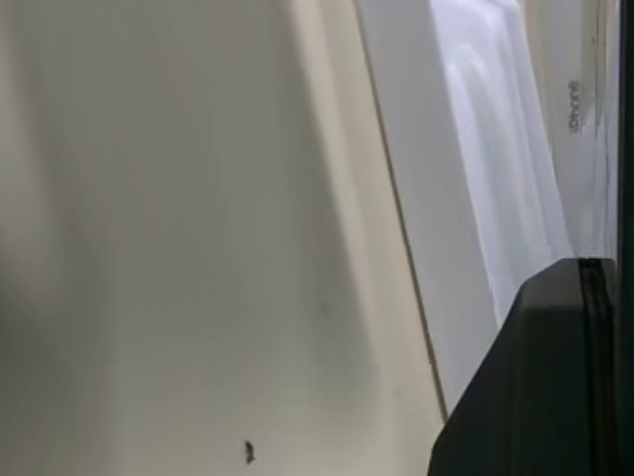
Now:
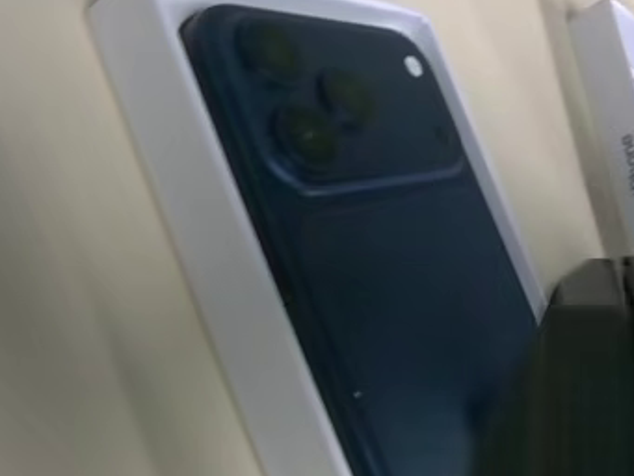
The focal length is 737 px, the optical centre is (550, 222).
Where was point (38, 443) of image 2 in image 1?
[172, 114]
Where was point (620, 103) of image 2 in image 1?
[568, 58]
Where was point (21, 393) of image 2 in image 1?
[166, 69]
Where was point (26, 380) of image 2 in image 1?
[170, 61]
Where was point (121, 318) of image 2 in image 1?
[232, 47]
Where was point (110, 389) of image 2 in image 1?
[220, 98]
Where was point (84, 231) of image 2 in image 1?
out of view
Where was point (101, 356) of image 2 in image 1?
[217, 69]
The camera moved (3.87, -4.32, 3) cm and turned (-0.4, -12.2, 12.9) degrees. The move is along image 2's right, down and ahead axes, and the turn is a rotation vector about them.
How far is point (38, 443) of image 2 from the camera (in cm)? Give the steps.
In image 1: (172, 114)
Lens distortion: too large to triangulate
Depth ≈ 11.5 cm
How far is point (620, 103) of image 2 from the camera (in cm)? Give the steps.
In image 1: (568, 58)
Lens distortion: small
Corrected for the turn = (568, 58) rotated by (0.4, 12.2, -12.9) degrees = (688, 31)
Shift in y = 31 - 103 = -72 px
Pixels from centre = 31 - 222 = -191 px
Depth = (focal length × move down - pixels from centre × move ahead) / shift = (737 × (-4.32) - (-191) × 3) / (-72) = (-3183.84 - (-573)) / (-72) = -2610.84 / (-72) = 36.3 cm
